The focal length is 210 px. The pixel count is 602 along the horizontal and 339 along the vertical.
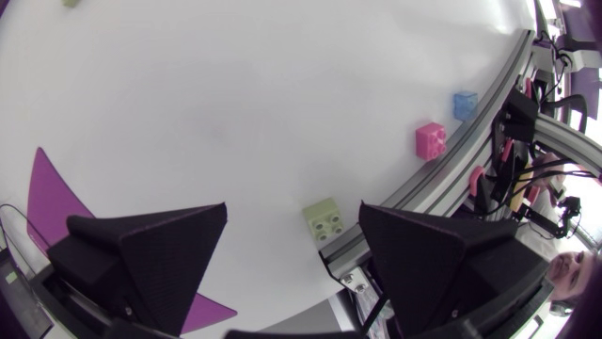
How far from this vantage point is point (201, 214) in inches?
3.12

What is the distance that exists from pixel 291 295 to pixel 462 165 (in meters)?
0.278

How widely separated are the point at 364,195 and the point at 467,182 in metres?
0.148

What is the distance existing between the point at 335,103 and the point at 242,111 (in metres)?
0.075

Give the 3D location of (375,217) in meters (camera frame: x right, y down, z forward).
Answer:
(0.038, 0.029, 0.090)

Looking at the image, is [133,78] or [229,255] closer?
[133,78]

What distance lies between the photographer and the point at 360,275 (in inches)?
7.65

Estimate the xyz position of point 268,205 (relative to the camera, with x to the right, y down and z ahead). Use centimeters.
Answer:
(-2.2, 4.8, 19.0)

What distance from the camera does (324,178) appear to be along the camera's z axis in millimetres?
193

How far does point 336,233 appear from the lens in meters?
0.189

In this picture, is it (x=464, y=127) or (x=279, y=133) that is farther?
(x=464, y=127)

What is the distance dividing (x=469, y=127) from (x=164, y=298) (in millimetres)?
327

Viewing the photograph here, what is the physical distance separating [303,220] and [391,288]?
141 mm

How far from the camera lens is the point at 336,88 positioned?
0.165 meters

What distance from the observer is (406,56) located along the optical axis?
0.551 ft

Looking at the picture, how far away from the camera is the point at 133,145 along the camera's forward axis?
0.466 ft

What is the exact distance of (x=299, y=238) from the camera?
8.40 inches

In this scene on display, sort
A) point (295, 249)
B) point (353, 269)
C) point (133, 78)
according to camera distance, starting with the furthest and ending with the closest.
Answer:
point (295, 249), point (353, 269), point (133, 78)

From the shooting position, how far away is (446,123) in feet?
0.687

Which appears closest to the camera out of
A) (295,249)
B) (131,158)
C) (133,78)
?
(133,78)

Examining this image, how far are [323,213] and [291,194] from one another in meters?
0.034

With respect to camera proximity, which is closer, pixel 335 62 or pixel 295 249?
pixel 335 62

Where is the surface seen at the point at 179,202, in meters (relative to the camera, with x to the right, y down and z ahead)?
(-0.102, 0.044, 0.169)
